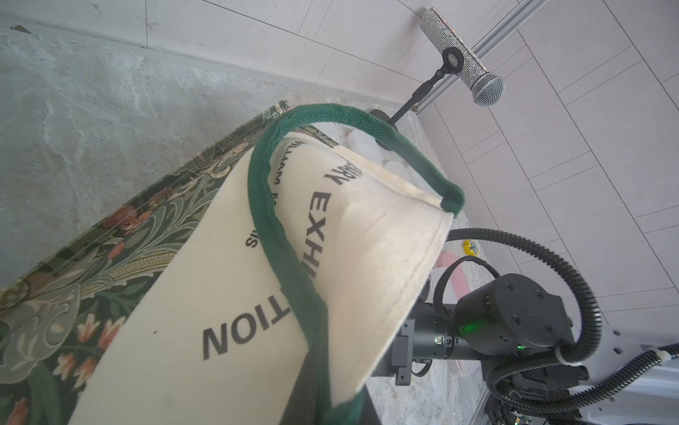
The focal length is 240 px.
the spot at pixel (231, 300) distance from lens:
11.0cm
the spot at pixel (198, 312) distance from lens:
11.1cm
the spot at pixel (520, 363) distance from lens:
20.1cm
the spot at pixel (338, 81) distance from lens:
57.6cm
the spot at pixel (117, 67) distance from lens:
30.6cm
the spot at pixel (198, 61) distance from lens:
37.9cm
